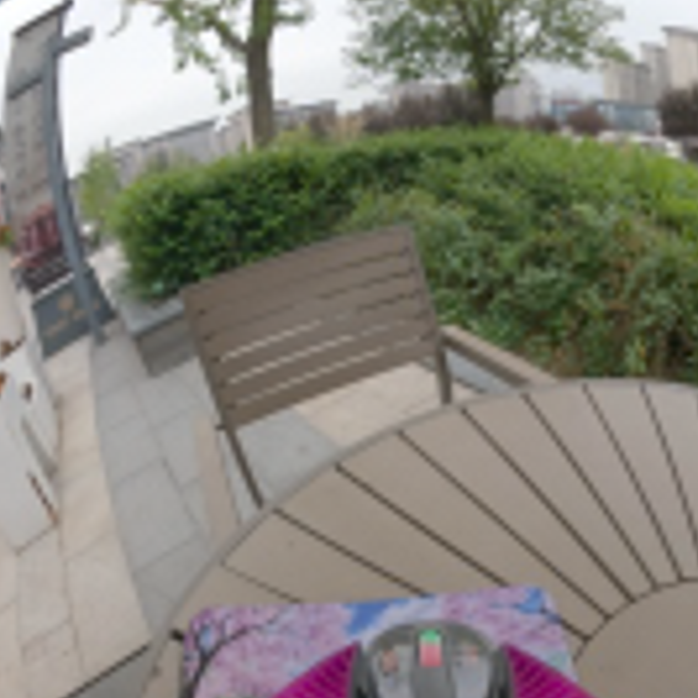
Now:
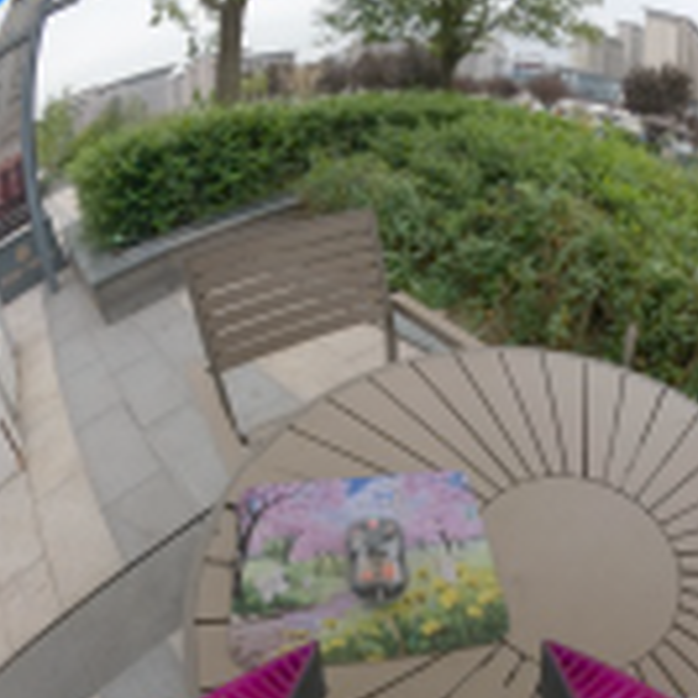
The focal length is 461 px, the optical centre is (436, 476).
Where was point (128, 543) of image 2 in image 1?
[156, 614]
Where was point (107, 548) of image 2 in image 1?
[134, 617]
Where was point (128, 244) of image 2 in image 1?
[169, 293]
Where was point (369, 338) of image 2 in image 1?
[426, 382]
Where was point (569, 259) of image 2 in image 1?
[639, 283]
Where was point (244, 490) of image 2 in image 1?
[195, 612]
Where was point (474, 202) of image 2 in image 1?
[530, 231]
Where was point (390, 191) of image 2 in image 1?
[439, 224]
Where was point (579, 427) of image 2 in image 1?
out of view
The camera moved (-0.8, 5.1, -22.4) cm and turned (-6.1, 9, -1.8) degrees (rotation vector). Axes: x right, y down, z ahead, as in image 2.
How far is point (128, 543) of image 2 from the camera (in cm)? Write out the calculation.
In image 1: (156, 614)
Lens distortion: too large to triangulate
Depth by eye ≈ 131.1 cm
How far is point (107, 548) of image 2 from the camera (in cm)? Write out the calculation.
In image 1: (134, 617)
Lens distortion: too large to triangulate
Depth by eye ≈ 128.4 cm
